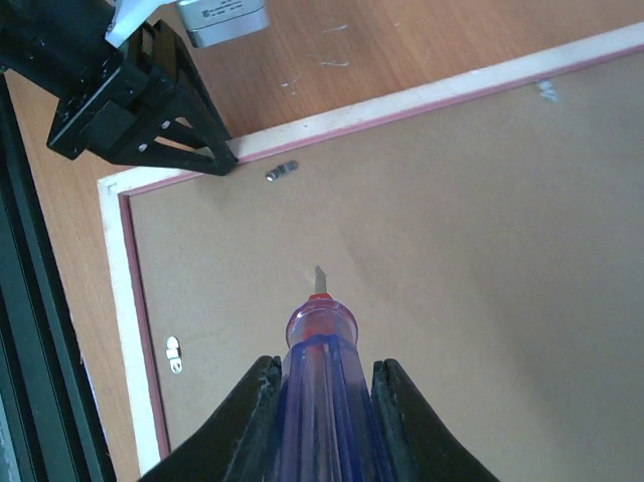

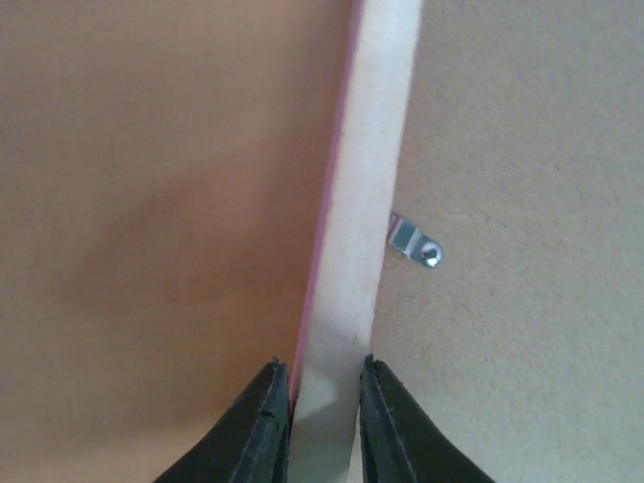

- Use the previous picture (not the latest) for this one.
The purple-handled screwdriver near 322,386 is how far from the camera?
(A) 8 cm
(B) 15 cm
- (A) 8 cm
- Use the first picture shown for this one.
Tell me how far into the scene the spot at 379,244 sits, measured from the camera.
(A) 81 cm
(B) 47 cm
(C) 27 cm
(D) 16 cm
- (C) 27 cm
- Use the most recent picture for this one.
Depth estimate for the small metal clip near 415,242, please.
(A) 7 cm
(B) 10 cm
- (B) 10 cm
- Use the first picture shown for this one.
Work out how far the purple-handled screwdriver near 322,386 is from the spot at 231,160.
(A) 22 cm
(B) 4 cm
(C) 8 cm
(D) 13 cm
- (A) 22 cm
